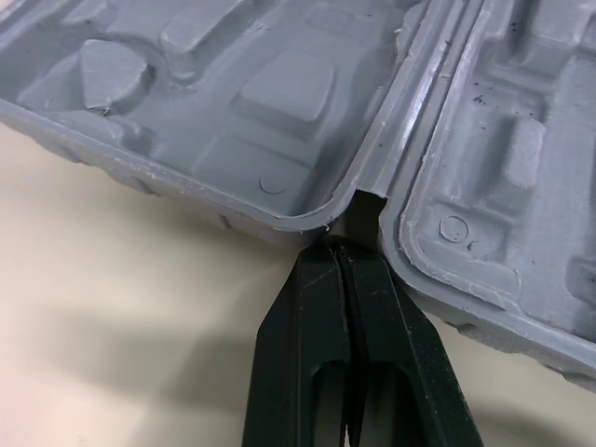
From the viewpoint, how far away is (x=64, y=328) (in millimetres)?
94

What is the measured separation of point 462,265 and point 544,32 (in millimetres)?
90

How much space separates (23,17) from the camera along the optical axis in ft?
0.354

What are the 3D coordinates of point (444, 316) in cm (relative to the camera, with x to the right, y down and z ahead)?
(3.2, 2.1, 7.9)

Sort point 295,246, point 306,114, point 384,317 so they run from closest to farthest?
point 384,317 → point 295,246 → point 306,114

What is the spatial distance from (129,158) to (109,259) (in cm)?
2.9

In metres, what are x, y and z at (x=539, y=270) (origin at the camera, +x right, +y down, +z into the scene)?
(0.061, 0.013, 0.091)

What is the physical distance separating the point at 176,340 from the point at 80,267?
33mm

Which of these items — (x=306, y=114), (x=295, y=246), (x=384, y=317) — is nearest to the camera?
(x=384, y=317)

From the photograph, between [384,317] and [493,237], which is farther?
[493,237]

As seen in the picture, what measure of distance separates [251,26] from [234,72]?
0.070 ft

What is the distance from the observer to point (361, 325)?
0.061m

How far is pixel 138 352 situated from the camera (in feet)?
0.305

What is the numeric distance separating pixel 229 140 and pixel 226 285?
4.1cm

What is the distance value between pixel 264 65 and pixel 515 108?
0.079 metres

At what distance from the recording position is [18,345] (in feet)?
0.297

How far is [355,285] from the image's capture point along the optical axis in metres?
0.068

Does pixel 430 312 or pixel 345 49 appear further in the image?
pixel 345 49

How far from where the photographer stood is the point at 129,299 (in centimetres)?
9.7

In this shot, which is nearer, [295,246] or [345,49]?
[295,246]

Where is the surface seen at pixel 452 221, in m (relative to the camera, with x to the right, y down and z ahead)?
(0.038, 0.000, 0.091)

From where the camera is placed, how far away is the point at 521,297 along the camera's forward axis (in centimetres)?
8.6

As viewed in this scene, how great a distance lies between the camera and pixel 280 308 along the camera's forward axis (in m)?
0.066
